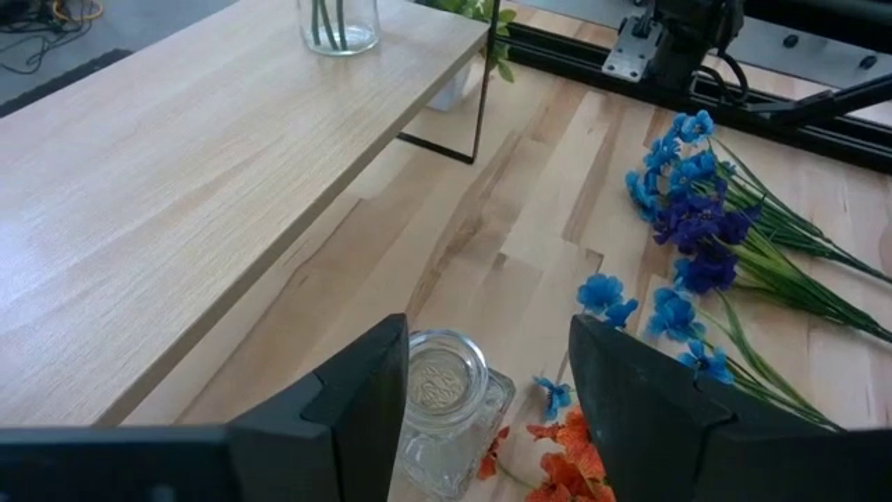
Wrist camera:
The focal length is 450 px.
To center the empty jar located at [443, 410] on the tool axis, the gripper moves 1.3 cm to the left and 7.1 cm down.
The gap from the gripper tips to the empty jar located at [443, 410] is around 9.4 cm.
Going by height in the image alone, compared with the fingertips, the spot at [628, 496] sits lower.
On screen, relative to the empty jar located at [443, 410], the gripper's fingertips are higher.
